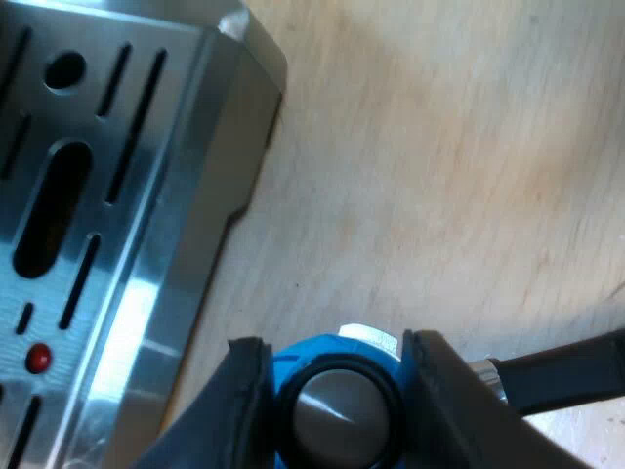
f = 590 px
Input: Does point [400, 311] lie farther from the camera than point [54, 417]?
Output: Yes.
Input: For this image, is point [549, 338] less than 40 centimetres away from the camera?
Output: Yes.
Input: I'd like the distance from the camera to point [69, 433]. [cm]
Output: 20.7 centimetres or so.
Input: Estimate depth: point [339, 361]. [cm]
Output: The depth is 11.1 centimetres.
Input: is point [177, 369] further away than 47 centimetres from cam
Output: No.
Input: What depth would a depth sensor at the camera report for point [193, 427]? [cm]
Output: 8.4 centimetres, roughly.
